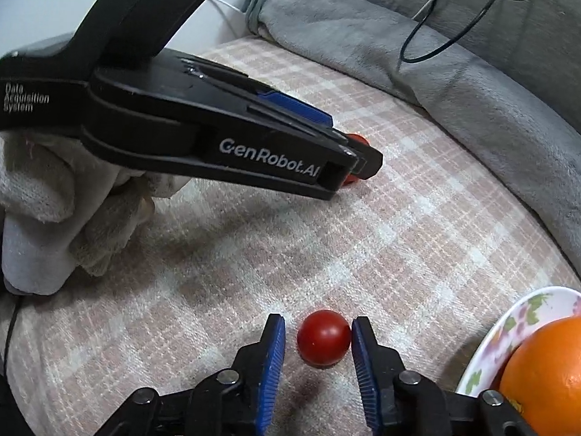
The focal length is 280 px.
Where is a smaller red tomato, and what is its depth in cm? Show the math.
Pixel: (323, 336)
Opposite edges: (301, 326), (346, 351)
Apparent span = √((346 - 301)² + (351 - 326)²) = 51 px
Actual span ≈ 2.3 cm
Depth = focal length × actual span / apparent span = 280 × 2.3 / 51 = 12.6 cm
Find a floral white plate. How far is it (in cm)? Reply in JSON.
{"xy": [552, 303], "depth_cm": 11.7}
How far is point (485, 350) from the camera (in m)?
0.103
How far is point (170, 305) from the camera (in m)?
0.132
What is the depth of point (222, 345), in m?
0.126
